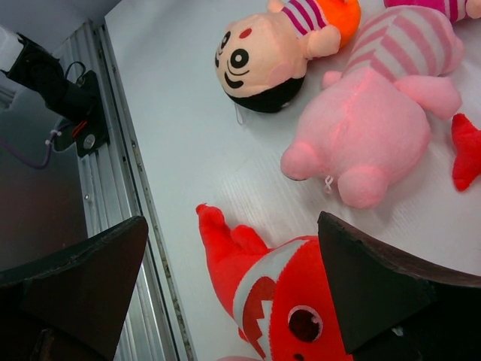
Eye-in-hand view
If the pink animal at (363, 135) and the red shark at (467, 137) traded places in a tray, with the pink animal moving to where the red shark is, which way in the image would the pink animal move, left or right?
right
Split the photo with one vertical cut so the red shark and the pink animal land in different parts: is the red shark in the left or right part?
right
